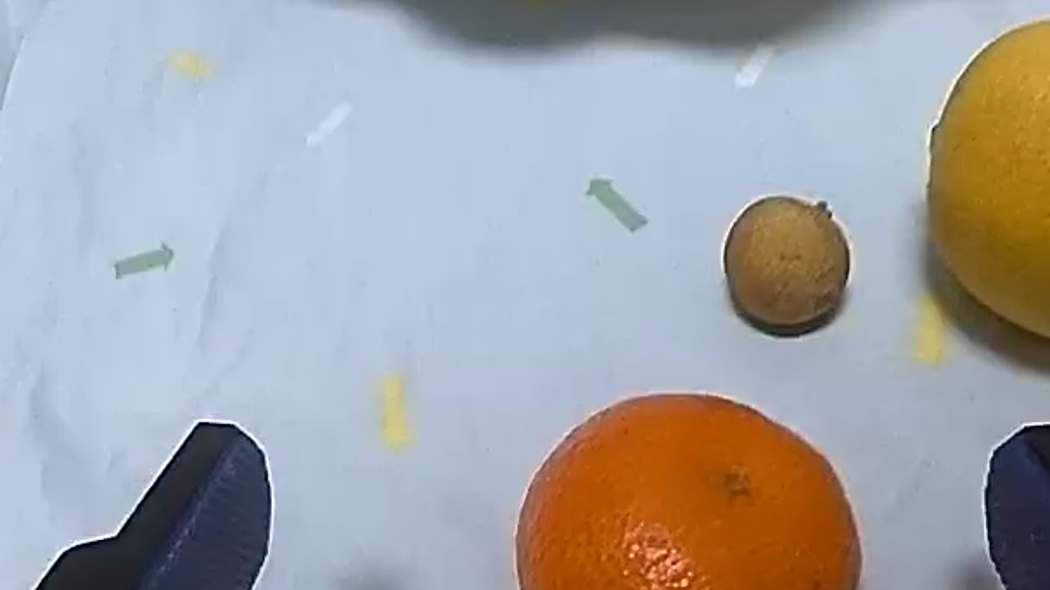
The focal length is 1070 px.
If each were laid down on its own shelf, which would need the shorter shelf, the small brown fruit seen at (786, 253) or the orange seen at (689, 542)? the small brown fruit
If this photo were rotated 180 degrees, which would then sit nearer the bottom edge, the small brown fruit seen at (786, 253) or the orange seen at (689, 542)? the small brown fruit
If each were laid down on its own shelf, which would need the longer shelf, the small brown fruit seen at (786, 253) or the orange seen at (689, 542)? the orange
